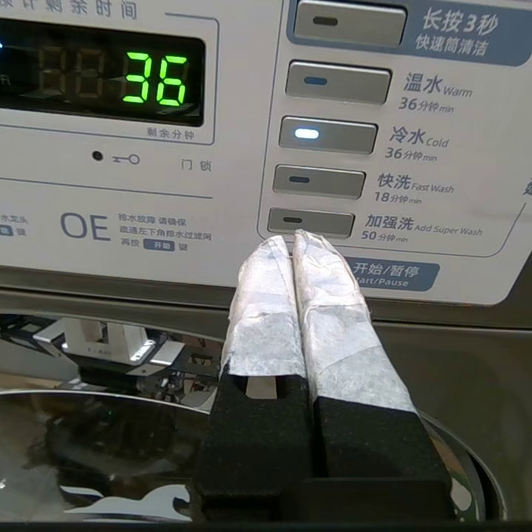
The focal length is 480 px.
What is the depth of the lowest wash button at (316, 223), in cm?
14.9
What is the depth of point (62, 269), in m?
0.162
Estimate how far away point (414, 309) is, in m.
0.167
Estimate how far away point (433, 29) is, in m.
0.113
